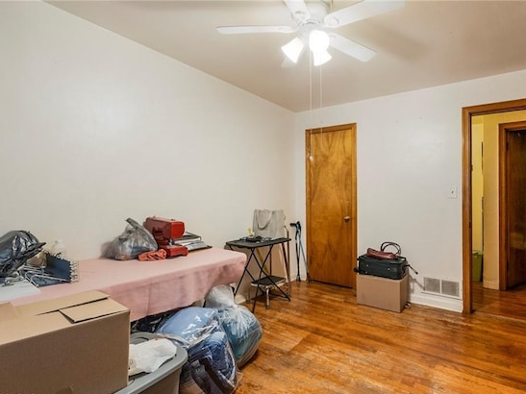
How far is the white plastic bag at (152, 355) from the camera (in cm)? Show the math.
Endpoints: (128, 359), (176, 351)
Actual size: about 21.7 cm
Apparent size = sqrt((176 - 128)^2 + (359 - 351)^2) = 49 px
Focal length: about 290 px
Distance from the camera = focal length * actual size / apparent size = 290 * 21.7 / 49 = 128.4 cm
